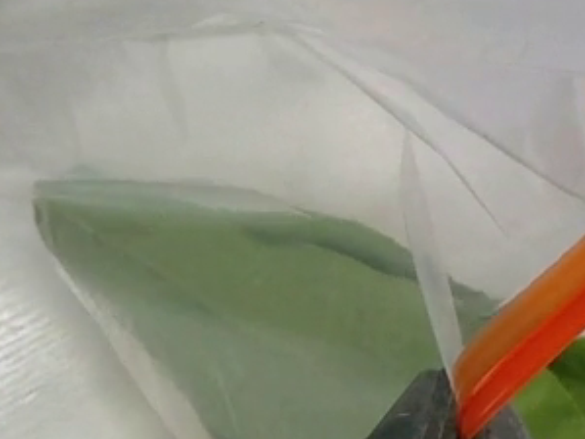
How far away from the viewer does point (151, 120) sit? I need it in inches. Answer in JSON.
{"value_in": 15.7}
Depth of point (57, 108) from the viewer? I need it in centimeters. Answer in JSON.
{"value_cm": 38.7}
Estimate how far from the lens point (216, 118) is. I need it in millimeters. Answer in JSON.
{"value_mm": 408}
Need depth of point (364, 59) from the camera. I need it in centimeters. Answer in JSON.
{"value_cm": 42.5}
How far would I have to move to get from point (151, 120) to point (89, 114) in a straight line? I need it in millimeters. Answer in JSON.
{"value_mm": 25}
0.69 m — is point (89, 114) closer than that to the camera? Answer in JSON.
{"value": true}
